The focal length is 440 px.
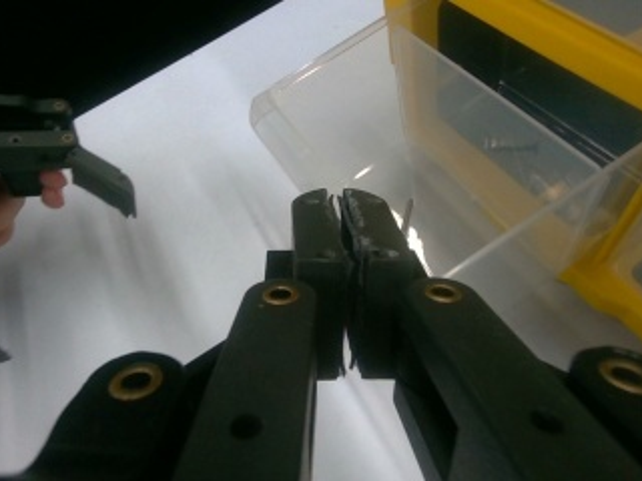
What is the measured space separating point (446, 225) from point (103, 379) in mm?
222

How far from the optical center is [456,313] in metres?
0.07

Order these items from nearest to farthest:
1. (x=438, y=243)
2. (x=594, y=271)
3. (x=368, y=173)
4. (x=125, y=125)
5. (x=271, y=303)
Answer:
(x=271, y=303) < (x=594, y=271) < (x=438, y=243) < (x=368, y=173) < (x=125, y=125)

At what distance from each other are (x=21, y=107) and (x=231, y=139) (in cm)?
14.8

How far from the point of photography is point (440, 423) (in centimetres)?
7.3

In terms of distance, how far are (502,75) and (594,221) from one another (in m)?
0.13

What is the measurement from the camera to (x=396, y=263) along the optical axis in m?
0.09

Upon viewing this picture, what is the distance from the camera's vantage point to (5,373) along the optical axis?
27.4 centimetres

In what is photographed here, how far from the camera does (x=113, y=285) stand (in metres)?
0.29

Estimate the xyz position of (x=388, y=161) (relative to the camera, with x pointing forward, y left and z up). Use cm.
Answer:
(28.9, -4.4, 5.2)

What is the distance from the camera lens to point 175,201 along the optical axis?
1.037 ft

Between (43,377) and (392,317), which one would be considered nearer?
(392,317)

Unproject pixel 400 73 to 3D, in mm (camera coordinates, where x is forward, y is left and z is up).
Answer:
(217, -39, 83)

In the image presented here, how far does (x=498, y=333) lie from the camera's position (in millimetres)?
69

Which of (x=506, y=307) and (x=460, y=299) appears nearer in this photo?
(x=460, y=299)

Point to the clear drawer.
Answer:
(352, 129)

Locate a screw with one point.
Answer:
(406, 213)

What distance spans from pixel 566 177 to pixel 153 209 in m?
0.26

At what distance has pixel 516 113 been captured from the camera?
0.16m
